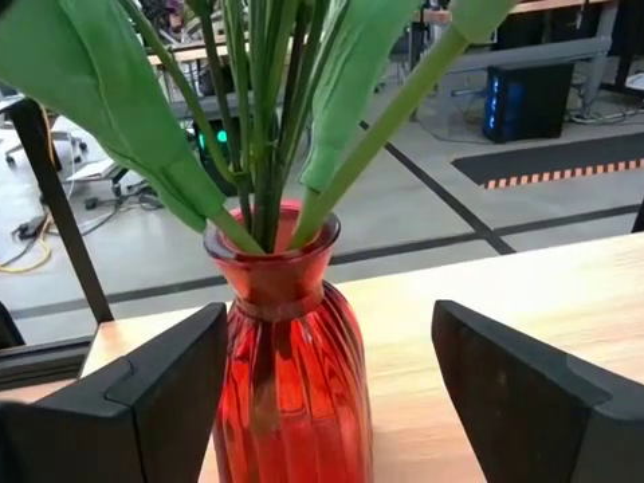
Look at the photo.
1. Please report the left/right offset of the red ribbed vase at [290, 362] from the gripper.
Just about 1.1 cm to the left.
